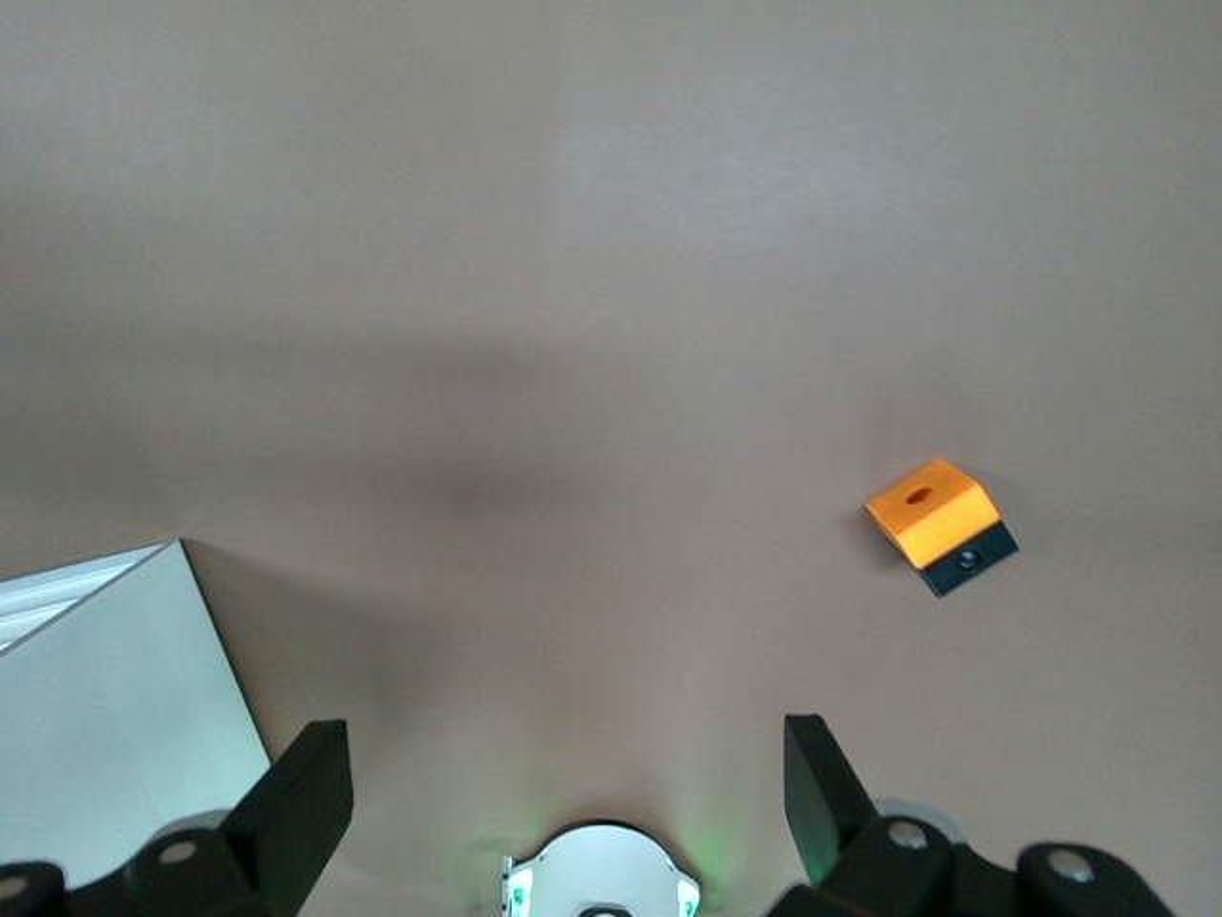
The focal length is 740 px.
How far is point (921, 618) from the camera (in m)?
0.65
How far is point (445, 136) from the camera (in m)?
0.54
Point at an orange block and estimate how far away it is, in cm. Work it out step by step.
Pixel: (940, 507)
Edges: (891, 538), (978, 483)
Apparent size = sqrt((978 - 891)^2 + (538 - 483)^2) = 103 px
True size: about 7.4 cm
Distance from the camera = focal length * true size / apparent size = 740 * 7.4 / 103 = 53.2 cm
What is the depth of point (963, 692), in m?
0.67
